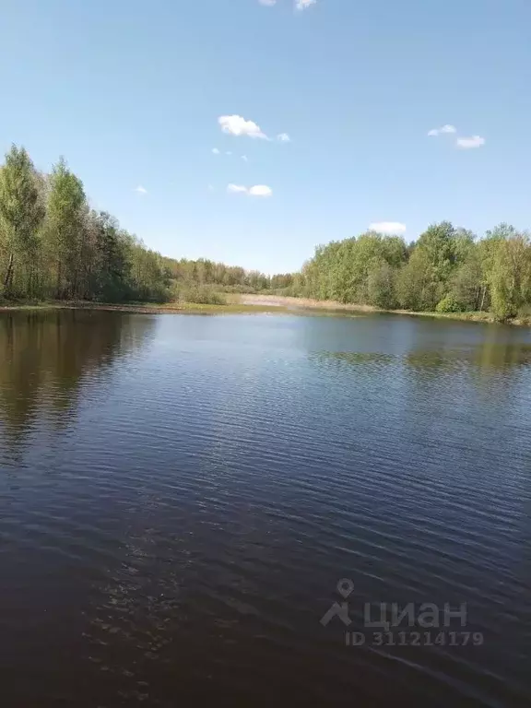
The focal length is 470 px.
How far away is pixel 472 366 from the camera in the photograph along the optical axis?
4038 cm

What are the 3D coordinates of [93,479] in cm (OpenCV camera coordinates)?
(-515, 377, 1398)

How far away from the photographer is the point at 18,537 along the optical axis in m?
10.6

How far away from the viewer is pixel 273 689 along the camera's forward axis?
7031 millimetres

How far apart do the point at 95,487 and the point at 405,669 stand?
937cm

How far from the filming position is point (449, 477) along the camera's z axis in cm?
1608

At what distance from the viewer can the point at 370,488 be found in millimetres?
14812

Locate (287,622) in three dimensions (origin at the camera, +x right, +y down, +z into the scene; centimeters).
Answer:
(39, 490, 852)

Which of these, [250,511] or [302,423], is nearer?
[250,511]

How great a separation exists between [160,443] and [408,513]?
9.07 m

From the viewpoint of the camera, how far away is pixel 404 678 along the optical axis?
24.6 ft

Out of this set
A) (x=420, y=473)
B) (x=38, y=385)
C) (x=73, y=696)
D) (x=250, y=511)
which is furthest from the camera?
(x=38, y=385)

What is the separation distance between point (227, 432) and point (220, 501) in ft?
19.9

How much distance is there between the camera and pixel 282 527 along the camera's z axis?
39.2 ft

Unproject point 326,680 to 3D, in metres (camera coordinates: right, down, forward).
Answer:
(0.96, 5.10, 7.29)

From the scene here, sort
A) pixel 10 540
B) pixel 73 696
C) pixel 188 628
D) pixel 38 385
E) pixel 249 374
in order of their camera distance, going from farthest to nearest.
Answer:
pixel 249 374, pixel 38 385, pixel 10 540, pixel 188 628, pixel 73 696

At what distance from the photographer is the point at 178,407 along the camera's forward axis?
886 inches

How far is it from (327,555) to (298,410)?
40.6ft

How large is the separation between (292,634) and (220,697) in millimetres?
1803

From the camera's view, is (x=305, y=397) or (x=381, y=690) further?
(x=305, y=397)

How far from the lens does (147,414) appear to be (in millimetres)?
20969

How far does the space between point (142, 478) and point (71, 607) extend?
228 inches

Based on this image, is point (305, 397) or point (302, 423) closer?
point (302, 423)
